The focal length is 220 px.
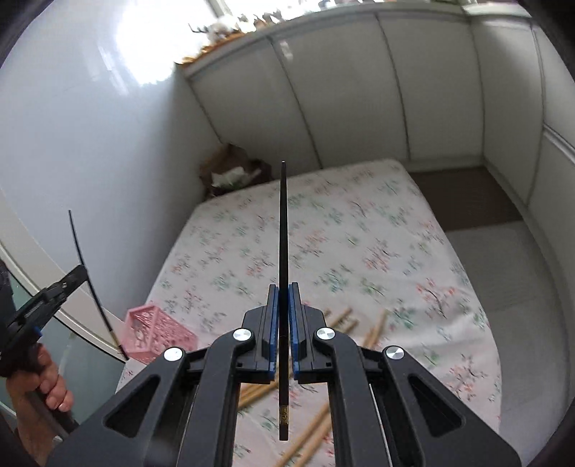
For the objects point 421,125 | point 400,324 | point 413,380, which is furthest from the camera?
point 421,125

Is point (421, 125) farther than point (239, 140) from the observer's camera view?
No

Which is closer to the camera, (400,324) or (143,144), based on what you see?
(400,324)

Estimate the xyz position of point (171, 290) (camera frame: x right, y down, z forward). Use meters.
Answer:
(-0.237, 0.109, 0.418)

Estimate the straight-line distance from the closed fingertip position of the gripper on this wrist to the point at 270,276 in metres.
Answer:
0.233

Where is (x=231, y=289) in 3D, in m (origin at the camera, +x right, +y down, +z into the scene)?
(-0.089, 0.088, 0.368)

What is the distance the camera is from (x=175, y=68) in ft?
2.093

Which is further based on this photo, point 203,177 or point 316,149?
point 316,149

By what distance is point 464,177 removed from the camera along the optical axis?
731 millimetres

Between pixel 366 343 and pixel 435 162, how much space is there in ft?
3.017

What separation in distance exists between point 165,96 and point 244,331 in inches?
34.97

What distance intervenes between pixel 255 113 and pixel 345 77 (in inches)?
15.26

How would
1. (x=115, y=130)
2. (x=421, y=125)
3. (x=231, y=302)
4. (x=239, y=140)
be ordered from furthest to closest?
(x=239, y=140)
(x=421, y=125)
(x=115, y=130)
(x=231, y=302)

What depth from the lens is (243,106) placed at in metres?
0.786

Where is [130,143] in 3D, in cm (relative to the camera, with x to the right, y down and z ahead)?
(-46.4, -28.7, 50.8)

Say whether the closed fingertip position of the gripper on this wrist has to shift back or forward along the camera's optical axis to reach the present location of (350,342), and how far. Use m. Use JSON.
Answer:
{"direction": "back", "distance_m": 0.055}

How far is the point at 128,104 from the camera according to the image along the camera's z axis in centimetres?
47.6

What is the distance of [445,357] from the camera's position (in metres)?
0.170

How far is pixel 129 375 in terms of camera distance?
0.286m

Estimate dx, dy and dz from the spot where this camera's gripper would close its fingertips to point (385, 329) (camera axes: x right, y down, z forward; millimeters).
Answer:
(121, 74, 102)

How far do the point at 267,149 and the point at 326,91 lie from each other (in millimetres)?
364

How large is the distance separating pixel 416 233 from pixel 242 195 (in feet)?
1.430

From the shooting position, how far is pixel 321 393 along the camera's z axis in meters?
0.205

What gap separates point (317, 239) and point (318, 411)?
0.876 ft

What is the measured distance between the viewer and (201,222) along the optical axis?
1.843ft

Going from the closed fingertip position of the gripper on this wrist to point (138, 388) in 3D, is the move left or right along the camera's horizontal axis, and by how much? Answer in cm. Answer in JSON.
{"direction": "left", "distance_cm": 4.6}

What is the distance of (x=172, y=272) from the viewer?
0.454m
